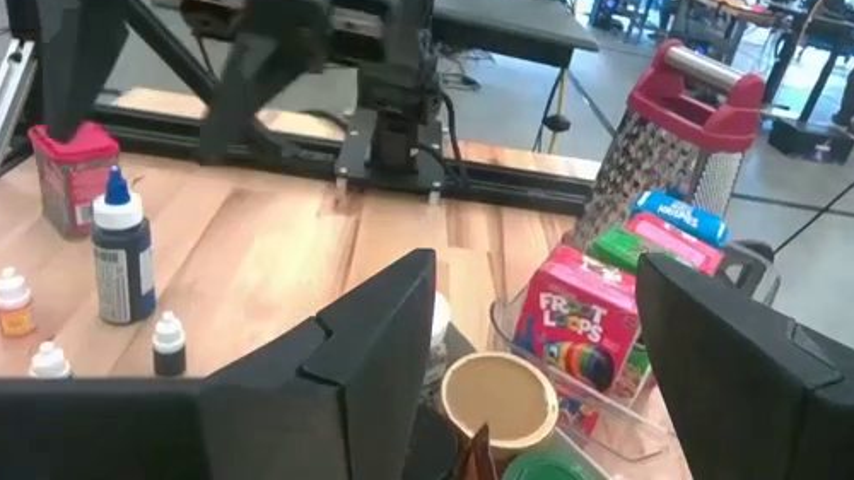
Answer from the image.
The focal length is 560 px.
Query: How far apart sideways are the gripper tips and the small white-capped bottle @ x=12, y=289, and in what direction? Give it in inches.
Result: Best guess: 12.7 inches to the left.
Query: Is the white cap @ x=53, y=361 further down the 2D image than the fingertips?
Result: Yes.
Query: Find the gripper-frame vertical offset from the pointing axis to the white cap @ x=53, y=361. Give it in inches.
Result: Go 6.0 inches down.
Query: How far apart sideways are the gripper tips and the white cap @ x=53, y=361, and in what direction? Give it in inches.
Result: Best guess: 10.4 inches to the left.
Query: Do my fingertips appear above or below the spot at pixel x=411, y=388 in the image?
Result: In the image, the fingertips are above the spot at pixel x=411, y=388.
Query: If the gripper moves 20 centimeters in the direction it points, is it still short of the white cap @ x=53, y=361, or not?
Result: no
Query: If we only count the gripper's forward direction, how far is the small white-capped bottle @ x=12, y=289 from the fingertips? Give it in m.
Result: 0.209 meters more.
